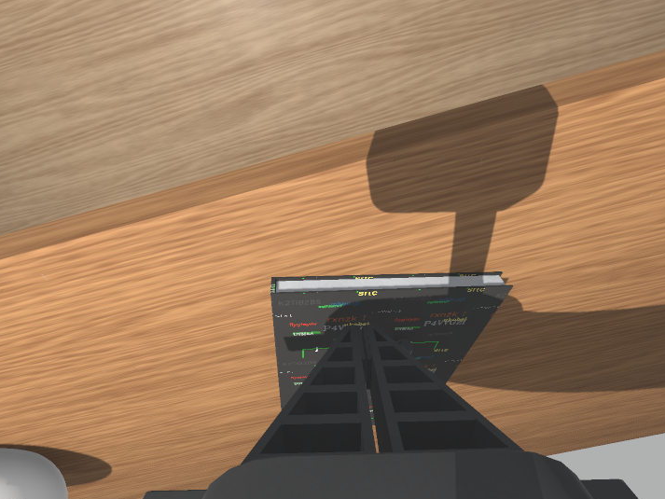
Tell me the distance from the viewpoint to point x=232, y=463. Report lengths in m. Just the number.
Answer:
0.328
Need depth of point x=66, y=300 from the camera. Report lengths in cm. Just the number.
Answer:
14.2
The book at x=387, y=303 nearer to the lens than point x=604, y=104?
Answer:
no
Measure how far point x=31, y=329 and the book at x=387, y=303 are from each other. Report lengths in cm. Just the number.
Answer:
18.7
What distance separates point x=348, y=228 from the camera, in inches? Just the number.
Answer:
5.2
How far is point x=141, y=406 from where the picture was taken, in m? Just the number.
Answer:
0.218
